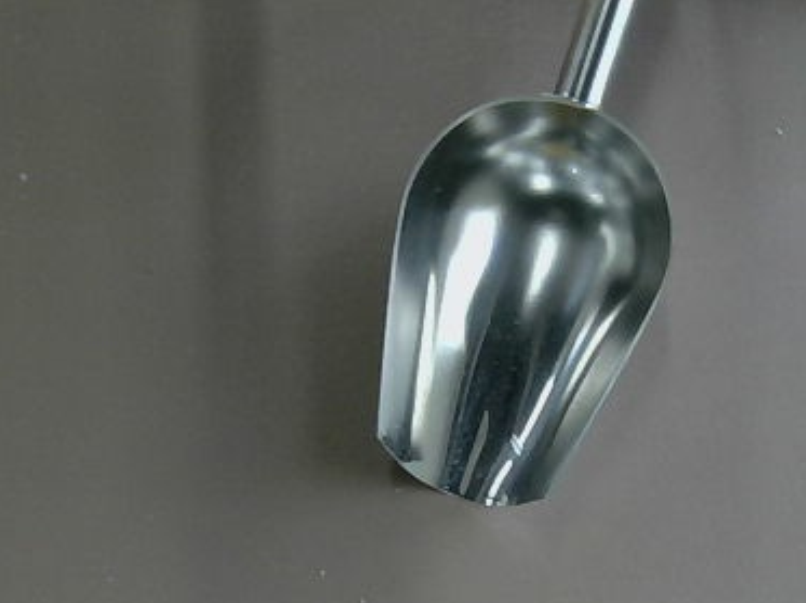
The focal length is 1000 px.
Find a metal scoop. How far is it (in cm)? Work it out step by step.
Pixel: (521, 338)
Edges: (402, 197), (668, 227)
Size in the image = √((668 − 402)² + (227 − 197)²) = 268 px
Actual size ≈ 9.2 cm
Distance = focal length × actual size ÷ size in the image = 1000 × 9.2 ÷ 268 = 34.3 cm
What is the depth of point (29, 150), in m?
0.40
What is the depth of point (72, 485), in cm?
39.4
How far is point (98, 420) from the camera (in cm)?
39.5
